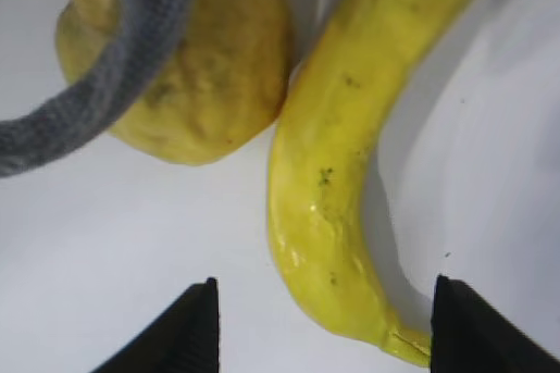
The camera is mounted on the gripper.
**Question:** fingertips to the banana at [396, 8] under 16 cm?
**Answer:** yes

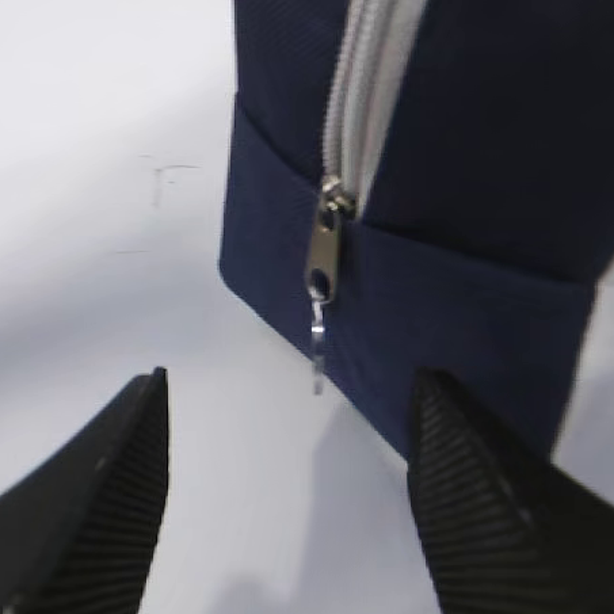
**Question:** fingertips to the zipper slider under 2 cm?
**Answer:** no

